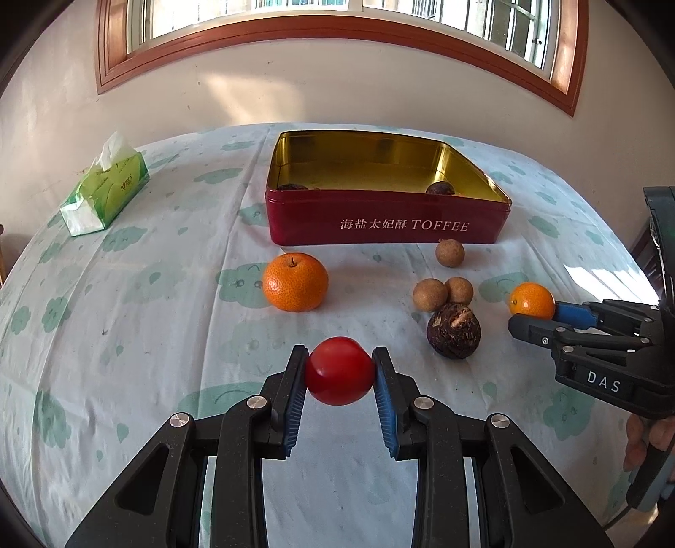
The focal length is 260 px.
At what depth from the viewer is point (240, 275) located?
0.620 feet

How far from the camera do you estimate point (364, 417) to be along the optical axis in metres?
0.128

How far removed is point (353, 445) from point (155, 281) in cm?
19.5

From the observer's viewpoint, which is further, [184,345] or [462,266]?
[462,266]

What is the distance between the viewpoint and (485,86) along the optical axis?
47.9cm

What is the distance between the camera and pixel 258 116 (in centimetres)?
55.0

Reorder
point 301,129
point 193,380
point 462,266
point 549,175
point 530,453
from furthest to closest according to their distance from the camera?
point 549,175, point 301,129, point 462,266, point 193,380, point 530,453

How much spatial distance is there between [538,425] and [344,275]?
18.3cm

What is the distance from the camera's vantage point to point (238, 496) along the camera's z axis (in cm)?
4.0

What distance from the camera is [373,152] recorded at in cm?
32.5

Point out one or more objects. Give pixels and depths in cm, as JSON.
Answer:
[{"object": "red tomato", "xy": [338, 370], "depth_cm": 10.0}, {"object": "desk", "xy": [126, 337], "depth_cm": 14.2}, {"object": "dark wrinkled fruit", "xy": [454, 331], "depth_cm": 14.4}]

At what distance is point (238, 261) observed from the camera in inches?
7.83

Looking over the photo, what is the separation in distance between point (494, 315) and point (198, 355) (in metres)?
0.215

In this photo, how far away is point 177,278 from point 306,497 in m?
0.181

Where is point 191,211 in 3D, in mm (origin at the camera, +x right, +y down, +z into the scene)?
(-163, -81, 245)

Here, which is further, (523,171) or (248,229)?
(523,171)

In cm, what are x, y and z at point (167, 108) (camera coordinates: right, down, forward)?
(-47.4, -48.9, 47.2)

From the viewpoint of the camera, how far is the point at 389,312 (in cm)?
17.5
